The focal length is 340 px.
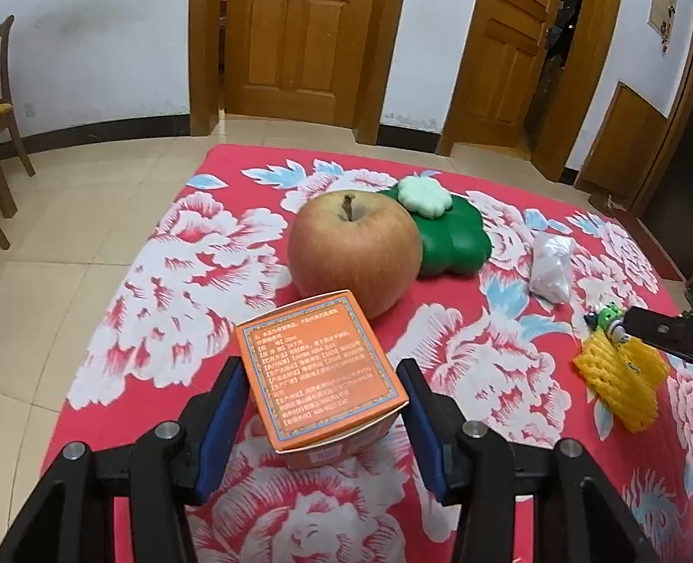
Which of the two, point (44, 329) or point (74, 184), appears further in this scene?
point (74, 184)

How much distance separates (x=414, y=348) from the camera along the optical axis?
179mm

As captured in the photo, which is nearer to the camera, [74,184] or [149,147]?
[74,184]

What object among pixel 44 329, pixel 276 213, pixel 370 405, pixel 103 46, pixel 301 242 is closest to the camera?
pixel 370 405

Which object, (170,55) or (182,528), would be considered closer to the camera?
(182,528)

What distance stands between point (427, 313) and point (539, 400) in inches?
3.43

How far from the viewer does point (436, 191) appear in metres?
0.222

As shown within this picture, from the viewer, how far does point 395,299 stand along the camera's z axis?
0.550ft

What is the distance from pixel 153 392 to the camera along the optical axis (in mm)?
134

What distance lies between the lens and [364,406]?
95 mm

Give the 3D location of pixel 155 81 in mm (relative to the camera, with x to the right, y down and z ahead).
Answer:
(-947, -1013, 1289)

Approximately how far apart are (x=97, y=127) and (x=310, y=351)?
2.069 metres

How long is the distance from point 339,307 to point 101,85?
6.491ft

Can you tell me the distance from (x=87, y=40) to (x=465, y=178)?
75.65 inches

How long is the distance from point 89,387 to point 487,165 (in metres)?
2.117

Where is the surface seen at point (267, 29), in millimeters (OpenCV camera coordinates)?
(-410, -1369, 1428)

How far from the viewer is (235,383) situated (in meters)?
0.098

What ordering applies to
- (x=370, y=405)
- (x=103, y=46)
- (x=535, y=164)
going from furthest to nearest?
(x=535, y=164) > (x=103, y=46) > (x=370, y=405)

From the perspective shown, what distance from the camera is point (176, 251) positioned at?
0.201 metres

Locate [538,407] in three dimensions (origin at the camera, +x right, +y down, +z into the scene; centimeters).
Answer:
(11.0, 7.1, 16.1)

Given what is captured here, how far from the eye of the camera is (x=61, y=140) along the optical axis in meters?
1.348

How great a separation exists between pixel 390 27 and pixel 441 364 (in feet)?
5.406

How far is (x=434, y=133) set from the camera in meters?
1.694
